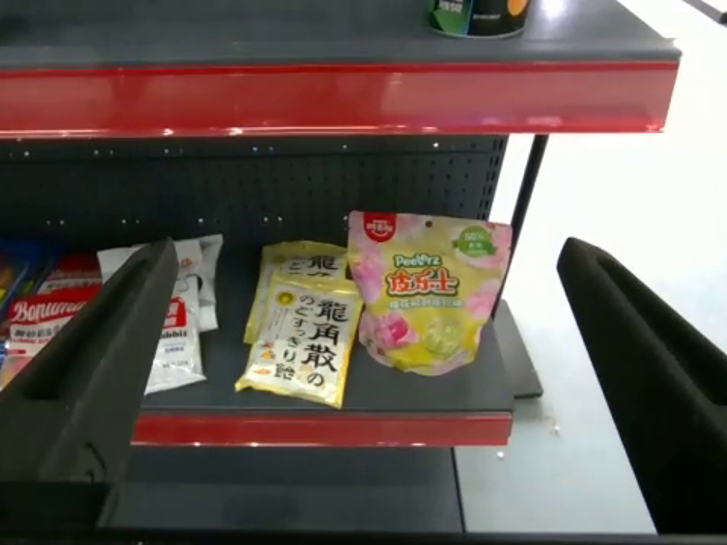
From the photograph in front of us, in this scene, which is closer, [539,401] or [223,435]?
[223,435]

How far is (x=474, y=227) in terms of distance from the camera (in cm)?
51.6

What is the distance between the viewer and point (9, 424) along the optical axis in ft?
0.228

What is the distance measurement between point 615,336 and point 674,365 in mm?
16

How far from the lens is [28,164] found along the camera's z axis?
661 millimetres

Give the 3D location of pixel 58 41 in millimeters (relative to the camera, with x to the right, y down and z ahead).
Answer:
(-195, -148, 305)

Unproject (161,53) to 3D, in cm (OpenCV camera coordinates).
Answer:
(-11.9, -12.9, 28.6)

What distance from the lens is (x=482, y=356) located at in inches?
25.51

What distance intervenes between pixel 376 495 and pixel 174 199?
0.631 metres

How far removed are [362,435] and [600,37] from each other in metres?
0.462

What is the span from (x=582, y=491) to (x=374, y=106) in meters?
0.988

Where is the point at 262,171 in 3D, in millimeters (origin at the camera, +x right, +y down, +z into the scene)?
(-141, -141, 693)

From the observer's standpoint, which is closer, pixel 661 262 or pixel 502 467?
pixel 502 467

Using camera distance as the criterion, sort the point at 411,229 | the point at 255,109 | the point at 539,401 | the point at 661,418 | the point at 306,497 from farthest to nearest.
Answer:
the point at 539,401
the point at 306,497
the point at 411,229
the point at 255,109
the point at 661,418

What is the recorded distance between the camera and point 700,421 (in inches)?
3.20

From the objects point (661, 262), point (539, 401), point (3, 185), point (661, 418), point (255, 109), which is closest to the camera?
point (661, 418)

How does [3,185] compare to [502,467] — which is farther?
[502,467]

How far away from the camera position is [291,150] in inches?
26.51

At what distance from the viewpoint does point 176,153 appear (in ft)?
2.174

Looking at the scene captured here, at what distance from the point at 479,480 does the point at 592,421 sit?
0.992 ft

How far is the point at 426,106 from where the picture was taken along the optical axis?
0.963 feet

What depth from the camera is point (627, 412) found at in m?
0.102

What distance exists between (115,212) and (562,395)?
1.006 metres
